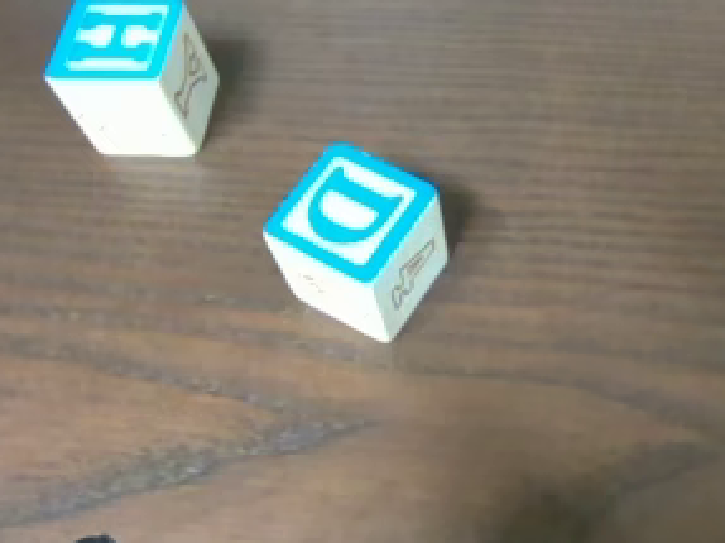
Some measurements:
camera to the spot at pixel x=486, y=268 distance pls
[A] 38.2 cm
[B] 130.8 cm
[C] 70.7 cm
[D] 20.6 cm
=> [D] 20.6 cm
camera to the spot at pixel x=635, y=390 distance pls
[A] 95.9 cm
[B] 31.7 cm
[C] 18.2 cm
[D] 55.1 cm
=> [C] 18.2 cm
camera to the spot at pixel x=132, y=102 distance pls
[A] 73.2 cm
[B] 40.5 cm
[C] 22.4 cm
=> [C] 22.4 cm
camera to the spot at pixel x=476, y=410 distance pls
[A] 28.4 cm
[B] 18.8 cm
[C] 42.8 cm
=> [B] 18.8 cm
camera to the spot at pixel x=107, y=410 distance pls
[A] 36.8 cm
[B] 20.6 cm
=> [B] 20.6 cm
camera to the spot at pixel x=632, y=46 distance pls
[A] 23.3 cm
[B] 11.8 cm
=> [A] 23.3 cm
